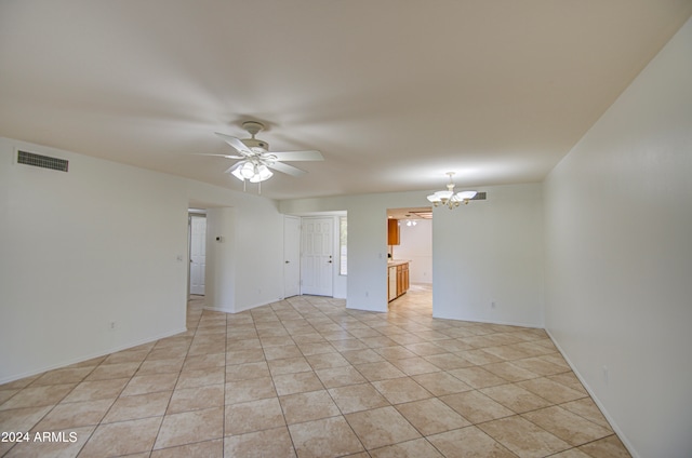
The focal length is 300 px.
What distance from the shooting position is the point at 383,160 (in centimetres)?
369

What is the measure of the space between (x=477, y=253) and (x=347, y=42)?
4850 mm

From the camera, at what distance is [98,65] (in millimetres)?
1750

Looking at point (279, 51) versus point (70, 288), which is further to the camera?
point (70, 288)

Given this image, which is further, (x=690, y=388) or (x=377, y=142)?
(x=377, y=142)

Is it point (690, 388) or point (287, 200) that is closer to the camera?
point (690, 388)

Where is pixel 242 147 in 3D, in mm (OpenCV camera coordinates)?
(-860, -680, 2480)

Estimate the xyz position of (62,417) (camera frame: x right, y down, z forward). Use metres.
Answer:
(-2.31, 1.54, 2.43)

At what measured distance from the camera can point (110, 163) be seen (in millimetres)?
3896

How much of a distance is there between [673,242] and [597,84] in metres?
1.09

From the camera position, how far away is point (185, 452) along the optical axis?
205 cm

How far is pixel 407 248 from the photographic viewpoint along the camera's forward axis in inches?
436

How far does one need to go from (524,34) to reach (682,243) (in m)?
1.30

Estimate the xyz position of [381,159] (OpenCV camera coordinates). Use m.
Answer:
(0.43, -0.85, 3.64)

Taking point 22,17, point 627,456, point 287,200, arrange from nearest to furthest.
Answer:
point 22,17 < point 627,456 < point 287,200

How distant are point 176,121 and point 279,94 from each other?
107cm

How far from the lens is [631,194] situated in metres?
1.95

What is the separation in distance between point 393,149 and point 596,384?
9.56ft

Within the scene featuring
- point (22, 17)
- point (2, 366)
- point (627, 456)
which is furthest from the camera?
point (2, 366)

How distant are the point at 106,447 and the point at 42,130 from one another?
9.34 feet

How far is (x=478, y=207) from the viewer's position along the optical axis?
217 inches

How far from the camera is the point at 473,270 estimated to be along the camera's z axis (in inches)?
218

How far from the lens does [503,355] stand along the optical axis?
3855mm
